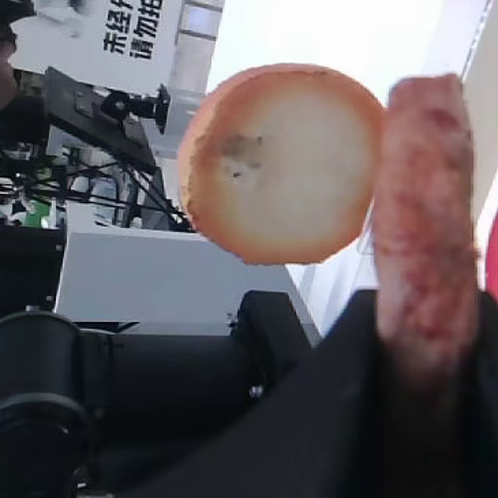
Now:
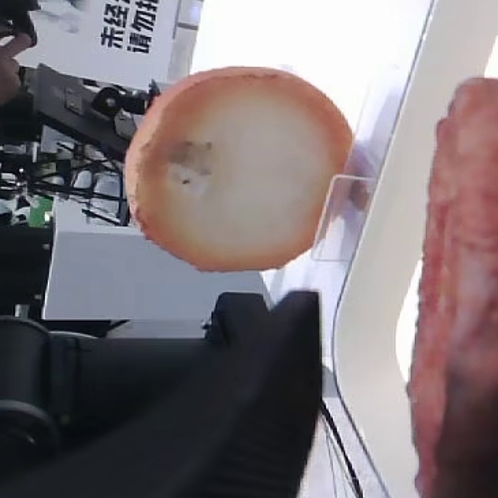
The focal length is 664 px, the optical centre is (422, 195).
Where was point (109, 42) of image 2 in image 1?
[112, 48]
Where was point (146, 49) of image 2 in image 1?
[148, 55]
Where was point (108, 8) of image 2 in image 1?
[111, 14]
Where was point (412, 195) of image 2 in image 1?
hidden
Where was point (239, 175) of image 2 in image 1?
[287, 169]
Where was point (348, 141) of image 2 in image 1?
hidden
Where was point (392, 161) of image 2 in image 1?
hidden
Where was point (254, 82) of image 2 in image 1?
[304, 78]
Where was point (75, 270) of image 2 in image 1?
[87, 272]
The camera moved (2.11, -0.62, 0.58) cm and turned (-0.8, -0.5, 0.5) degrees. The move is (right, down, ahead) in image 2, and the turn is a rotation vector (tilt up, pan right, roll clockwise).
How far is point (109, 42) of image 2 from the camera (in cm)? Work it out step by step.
In image 1: (112, 48)
Lens distortion: small
Corrected for the turn = (112, 48) rotated by (0.8, 0.5, -0.5) degrees = (117, 42)
Shift in x = 117 − 109 = 8 px, too small to triangulate
Estimated depth ≈ 268.6 cm
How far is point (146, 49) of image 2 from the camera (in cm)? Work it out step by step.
In image 1: (148, 55)
Lens distortion: small
Corrected for the turn = (148, 55) rotated by (0.8, 0.5, -0.5) degrees = (153, 48)
Shift in x = 153 − 146 = 7 px, too small to triangulate
Estimated depth ≈ 273.3 cm
